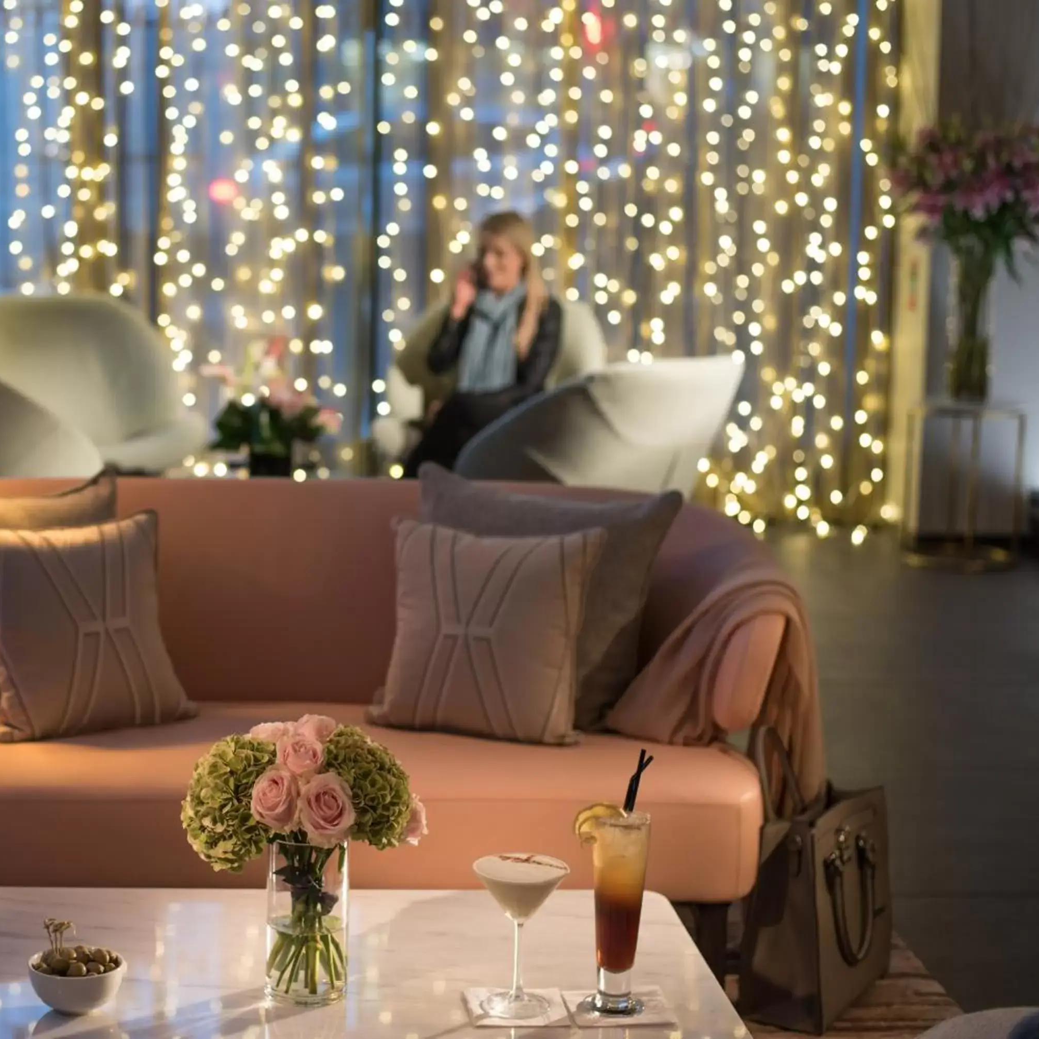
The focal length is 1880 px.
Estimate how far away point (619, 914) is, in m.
2.146
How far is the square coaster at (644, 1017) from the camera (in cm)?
211.9
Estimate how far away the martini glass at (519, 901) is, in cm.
215.0
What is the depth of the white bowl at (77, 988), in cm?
208.8
